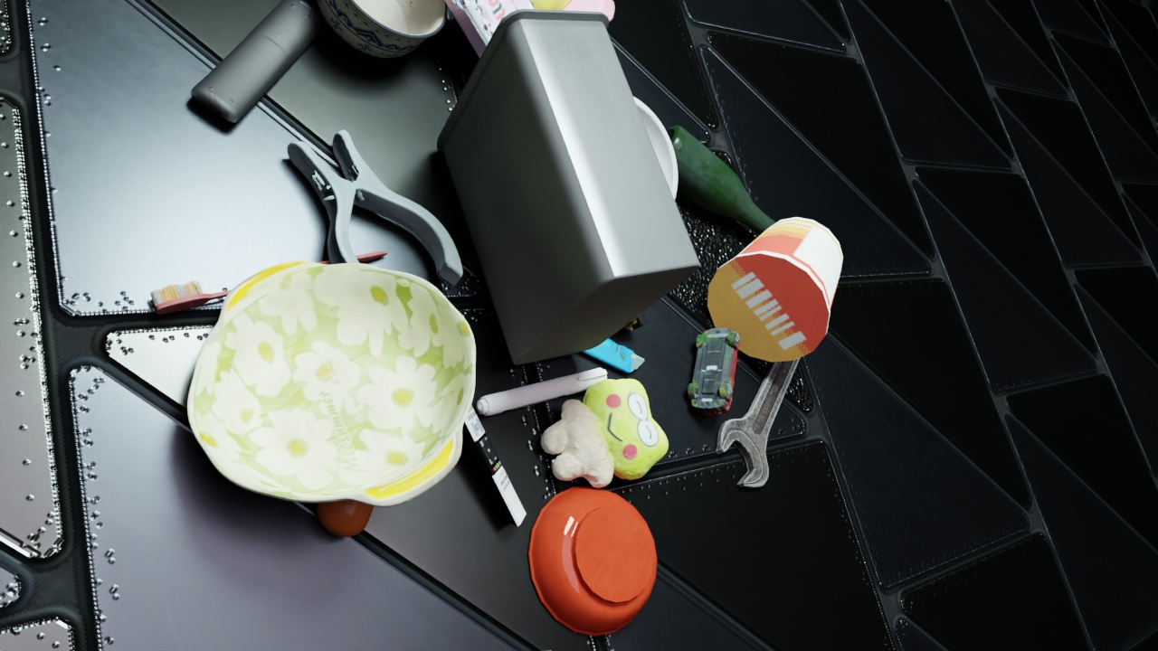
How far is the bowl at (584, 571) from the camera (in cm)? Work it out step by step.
Edges: (592, 488), (592, 636)
Actual size ≈ 12.2 cm
Size in the image = 636 - 488 = 148 px
Focal length ≈ 830 px
Depth = focal length * actual size / size in the image = 830 * 12.2 / 148 = 68.4 cm
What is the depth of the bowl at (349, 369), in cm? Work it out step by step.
Edges: (190, 382), (476, 382)
Actual size ≈ 19.9 cm
Size in the image = 476 - 190 = 286 px
Depth = focal length * actual size / size in the image = 830 * 19.9 / 286 = 57.8 cm
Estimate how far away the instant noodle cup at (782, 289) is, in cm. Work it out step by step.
Edges: (780, 219), (780, 362)
Actual size ≈ 15.1 cm
Size in the image = 362 - 219 = 143 px
Depth = focal length * actual size / size in the image = 830 * 15.1 / 143 = 87.6 cm
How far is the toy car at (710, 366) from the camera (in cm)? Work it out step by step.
Edges: (718, 327), (707, 414)
Actual size ≈ 8.7 cm
Size in the image = sqrt((718 - 707)^2 + (414 - 327)^2) = 88 px
Depth = focal length * actual size / size in the image = 830 * 8.7 / 88 = 82.1 cm
